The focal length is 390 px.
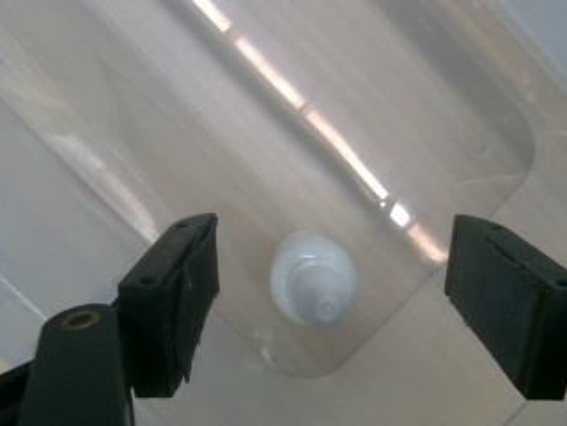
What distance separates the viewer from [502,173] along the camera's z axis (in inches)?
7.56

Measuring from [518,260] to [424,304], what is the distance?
4.88 inches

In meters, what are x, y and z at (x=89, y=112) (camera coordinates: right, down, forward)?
(-0.090, -0.047, 0.182)

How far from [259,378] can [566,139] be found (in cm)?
19.9

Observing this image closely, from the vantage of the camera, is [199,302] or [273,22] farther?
[273,22]

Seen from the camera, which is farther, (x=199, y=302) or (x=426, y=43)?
(x=426, y=43)

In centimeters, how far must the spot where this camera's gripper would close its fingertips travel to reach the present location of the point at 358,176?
8.4

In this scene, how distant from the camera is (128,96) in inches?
7.19

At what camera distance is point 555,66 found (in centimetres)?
19.1

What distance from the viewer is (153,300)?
0.232ft

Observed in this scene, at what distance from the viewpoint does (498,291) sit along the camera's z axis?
82mm

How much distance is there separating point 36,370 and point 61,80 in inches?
6.45

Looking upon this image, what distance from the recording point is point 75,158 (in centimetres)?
18.3

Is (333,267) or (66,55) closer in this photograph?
(333,267)

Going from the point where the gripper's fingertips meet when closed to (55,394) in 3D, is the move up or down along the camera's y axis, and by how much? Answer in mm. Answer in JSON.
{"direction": "down", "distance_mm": 18}

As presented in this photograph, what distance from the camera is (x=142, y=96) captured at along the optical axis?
0.600 feet

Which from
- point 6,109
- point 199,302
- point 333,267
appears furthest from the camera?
point 6,109

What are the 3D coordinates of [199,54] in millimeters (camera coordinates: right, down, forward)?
(-40, -75, 183)

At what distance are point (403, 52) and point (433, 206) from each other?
7.8 centimetres

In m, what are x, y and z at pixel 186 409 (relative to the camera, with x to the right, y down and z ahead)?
(-0.047, 0.096, 0.189)

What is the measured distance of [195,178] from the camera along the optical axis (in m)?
0.18

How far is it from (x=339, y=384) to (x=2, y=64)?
22.0cm

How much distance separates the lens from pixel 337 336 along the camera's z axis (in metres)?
0.19

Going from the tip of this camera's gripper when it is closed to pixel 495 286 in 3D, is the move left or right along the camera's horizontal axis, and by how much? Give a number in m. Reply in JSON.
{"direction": "right", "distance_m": 0.034}

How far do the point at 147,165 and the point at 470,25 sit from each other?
0.17 metres

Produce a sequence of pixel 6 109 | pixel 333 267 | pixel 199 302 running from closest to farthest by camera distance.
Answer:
pixel 199 302
pixel 333 267
pixel 6 109

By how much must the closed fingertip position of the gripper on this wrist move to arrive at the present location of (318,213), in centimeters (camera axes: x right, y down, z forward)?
(0.4, -0.6, 7.6)
